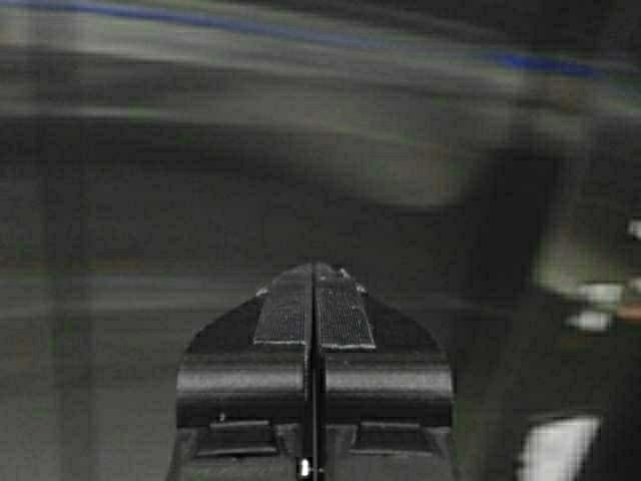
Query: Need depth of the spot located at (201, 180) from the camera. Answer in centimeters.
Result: The spot located at (201, 180) lies at roughly 52.2 cm from the camera.
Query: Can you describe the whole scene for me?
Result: A black two-fingered gripper with ridged pads points into the view from the bottom edge. The background is dark grey and badly blurred, with a blue streak running across the top. A few pale or white shapes show along the right side, but it's hard to tell what they are.
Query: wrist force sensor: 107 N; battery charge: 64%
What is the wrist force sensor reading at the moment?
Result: The wrist force sensor reads 107 N.
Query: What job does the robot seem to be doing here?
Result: Unclear; the view is too blurry
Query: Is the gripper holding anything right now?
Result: Nothing that can be seen
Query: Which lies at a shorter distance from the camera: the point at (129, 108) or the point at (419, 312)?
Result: Checking the point at (129, 108) against the point at (419, 312), the one with less depth is the point at (129, 108).
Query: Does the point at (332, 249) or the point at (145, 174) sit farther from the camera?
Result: Measured from the camera, the farther of the point at (332, 249) and the point at (145, 174) is the point at (332, 249).
